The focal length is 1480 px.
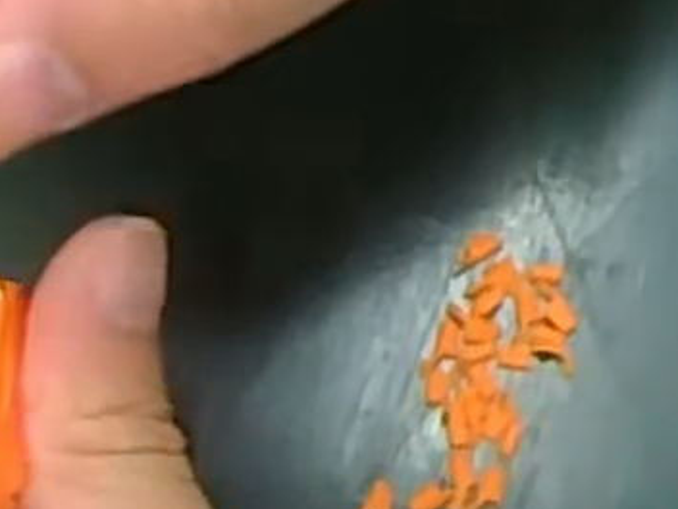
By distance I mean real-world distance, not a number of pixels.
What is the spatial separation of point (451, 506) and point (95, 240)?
0.077 metres

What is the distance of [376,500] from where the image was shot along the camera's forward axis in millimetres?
226

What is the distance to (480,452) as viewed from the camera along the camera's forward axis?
22.6 cm

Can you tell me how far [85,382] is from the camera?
170 mm

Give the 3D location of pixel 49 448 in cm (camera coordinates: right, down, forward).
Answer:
(-3.2, 2.1, 16.8)

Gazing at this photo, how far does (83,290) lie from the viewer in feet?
0.570

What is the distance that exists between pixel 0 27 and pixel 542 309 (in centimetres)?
10.7

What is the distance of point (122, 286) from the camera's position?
0.175 meters

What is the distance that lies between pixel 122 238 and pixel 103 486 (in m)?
0.029

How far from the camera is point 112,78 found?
157mm

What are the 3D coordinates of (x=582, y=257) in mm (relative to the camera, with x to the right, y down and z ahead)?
(39, 0, 235)

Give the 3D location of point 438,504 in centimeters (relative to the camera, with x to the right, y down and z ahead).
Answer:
(1.5, 3.8, 22.4)

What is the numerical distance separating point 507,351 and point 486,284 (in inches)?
0.45

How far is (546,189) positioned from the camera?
240 mm

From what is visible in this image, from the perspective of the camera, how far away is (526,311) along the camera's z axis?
0.231m

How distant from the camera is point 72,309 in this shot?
173mm
